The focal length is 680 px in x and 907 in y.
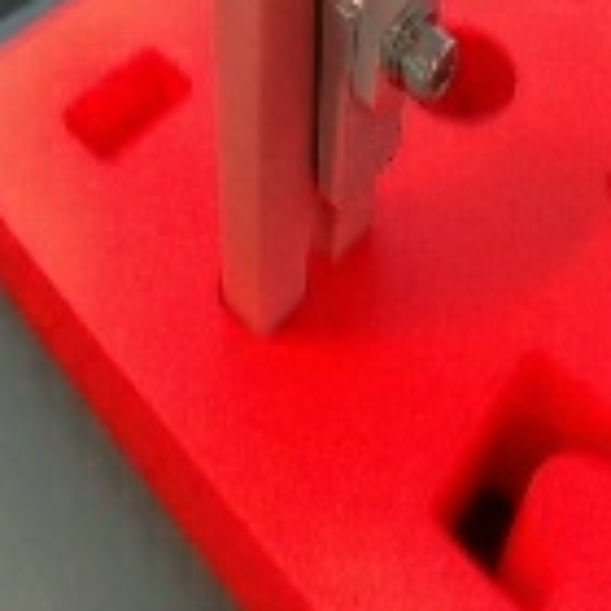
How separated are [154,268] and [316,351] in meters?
0.045

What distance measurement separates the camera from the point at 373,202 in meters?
0.177

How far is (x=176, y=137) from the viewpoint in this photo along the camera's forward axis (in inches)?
7.67

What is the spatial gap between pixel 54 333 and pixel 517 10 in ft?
0.545

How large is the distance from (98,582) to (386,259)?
0.101 meters

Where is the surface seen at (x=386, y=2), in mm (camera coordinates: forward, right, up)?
(113, 14, 38)

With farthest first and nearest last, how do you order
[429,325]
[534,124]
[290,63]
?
[534,124], [429,325], [290,63]

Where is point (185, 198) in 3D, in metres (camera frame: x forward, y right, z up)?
(0.183, -0.033, 0.022)

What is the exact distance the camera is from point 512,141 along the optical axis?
0.193m

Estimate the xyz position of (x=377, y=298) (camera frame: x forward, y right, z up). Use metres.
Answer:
(0.167, 0.017, 0.001)

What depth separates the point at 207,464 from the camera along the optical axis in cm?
14.7

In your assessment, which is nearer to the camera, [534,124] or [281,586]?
[281,586]

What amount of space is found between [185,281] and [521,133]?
100 millimetres

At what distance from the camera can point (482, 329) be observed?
6.39 inches

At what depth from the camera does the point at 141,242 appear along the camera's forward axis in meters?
0.176

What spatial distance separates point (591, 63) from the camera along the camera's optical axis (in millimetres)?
210

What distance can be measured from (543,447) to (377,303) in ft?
0.161

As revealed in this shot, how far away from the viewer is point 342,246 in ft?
0.564

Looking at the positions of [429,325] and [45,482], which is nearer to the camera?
[429,325]

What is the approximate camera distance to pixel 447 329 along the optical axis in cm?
16.2

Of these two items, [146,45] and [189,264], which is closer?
[189,264]

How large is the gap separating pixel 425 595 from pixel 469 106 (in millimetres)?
141

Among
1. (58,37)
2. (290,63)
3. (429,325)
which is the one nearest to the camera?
(290,63)
